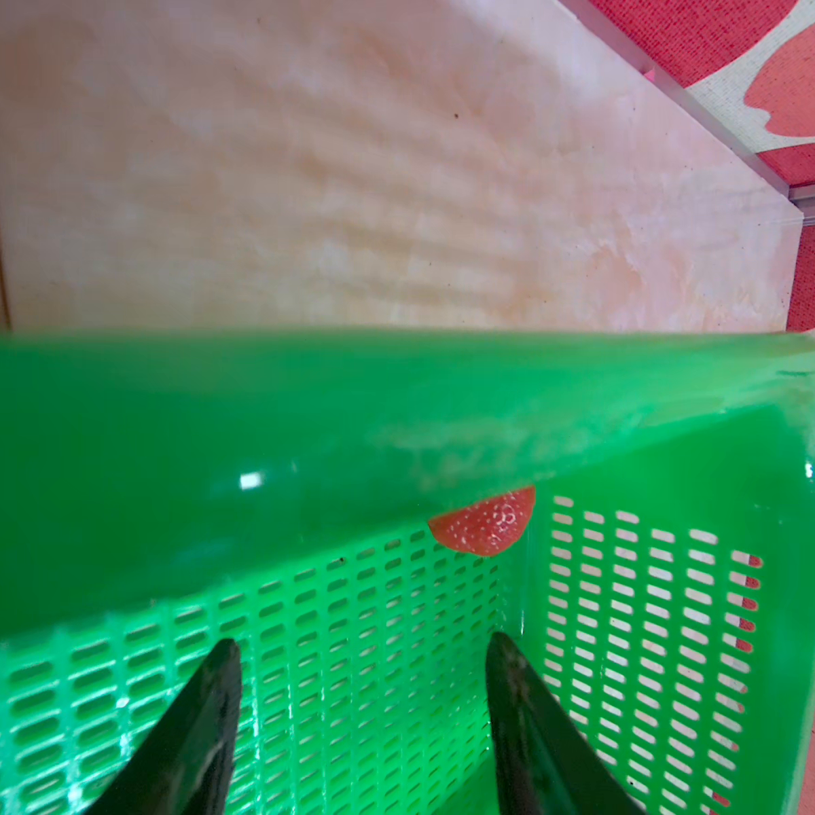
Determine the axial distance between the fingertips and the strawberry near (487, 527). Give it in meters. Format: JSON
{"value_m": 0.053}
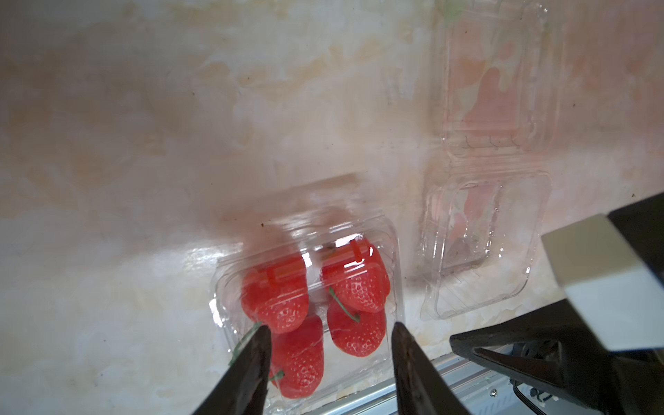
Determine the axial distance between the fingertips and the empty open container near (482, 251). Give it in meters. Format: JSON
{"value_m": 0.109}
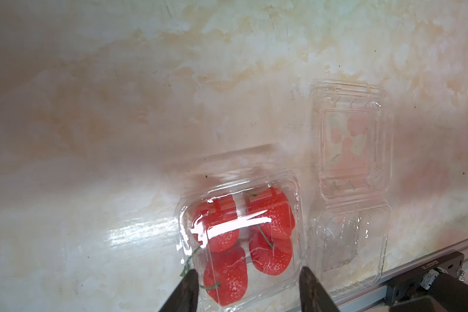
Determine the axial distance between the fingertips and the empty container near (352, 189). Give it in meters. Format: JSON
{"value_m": 0.137}
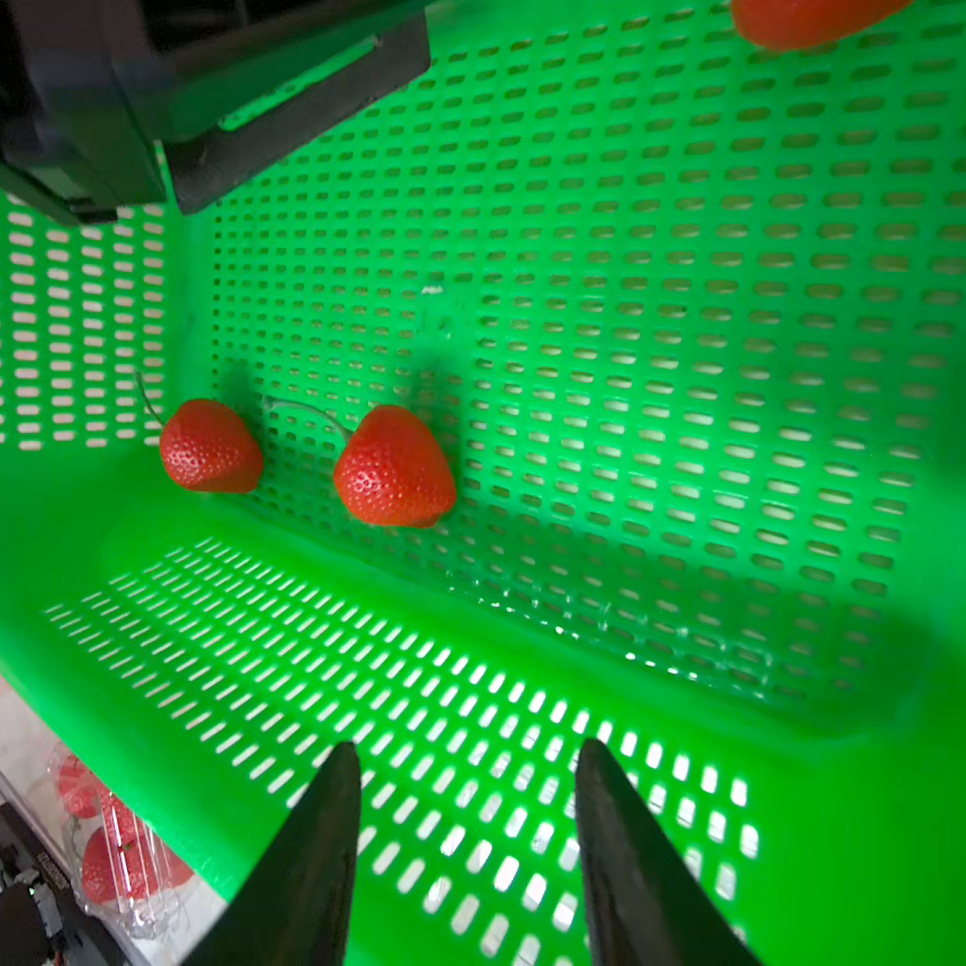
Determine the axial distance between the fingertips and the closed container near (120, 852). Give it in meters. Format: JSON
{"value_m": 0.124}
